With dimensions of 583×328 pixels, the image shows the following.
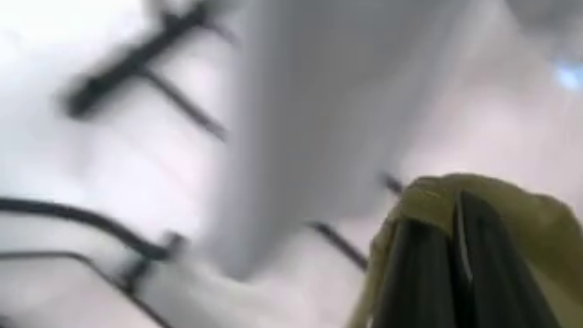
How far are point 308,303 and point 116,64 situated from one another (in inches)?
19.23

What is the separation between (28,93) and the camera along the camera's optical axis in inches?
39.95

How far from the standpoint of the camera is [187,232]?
94.8 centimetres

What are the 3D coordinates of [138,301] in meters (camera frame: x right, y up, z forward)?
(-0.170, -0.156, 0.688)

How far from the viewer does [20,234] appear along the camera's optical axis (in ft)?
3.04

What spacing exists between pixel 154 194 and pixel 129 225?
61 millimetres

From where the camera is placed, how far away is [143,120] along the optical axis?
3.325 ft

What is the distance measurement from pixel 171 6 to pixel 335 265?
0.54m

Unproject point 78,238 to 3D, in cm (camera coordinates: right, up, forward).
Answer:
(-31.0, -11.3, 93.0)

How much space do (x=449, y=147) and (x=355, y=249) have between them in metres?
0.27

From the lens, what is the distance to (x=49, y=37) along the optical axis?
1.06 metres

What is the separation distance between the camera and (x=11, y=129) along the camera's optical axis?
3.244ft

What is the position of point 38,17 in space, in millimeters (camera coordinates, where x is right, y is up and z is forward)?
(-402, 234, 1068)

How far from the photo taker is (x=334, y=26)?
16.70 inches

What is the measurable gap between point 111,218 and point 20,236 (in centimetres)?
12.3

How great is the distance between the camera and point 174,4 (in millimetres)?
1106

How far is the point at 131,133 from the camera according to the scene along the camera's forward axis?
3.292 ft

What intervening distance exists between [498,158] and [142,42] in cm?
64.5
